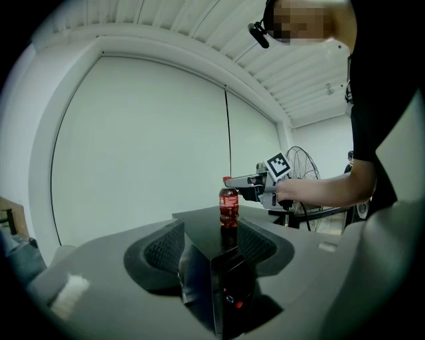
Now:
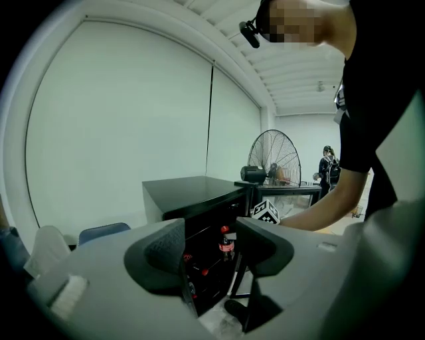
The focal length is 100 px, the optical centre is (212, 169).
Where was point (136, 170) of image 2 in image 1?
[162, 198]
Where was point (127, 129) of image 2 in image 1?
[152, 158]
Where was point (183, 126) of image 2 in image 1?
[205, 152]
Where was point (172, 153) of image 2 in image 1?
[197, 179]
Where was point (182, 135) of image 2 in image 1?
[205, 160]
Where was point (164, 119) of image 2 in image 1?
[187, 146]
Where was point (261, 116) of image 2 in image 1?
[278, 131]
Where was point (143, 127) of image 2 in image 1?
[168, 156]
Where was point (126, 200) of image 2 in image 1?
hidden
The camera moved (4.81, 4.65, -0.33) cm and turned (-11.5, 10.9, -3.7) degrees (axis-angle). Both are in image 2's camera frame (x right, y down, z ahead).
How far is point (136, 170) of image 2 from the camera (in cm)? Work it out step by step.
In image 1: (162, 198)
Lens distortion: too large to triangulate
Depth by eye ≈ 66.7 cm
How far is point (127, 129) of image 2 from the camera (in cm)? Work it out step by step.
In image 1: (152, 158)
Lens distortion: too large to triangulate
Depth by eye ≈ 58.1 cm
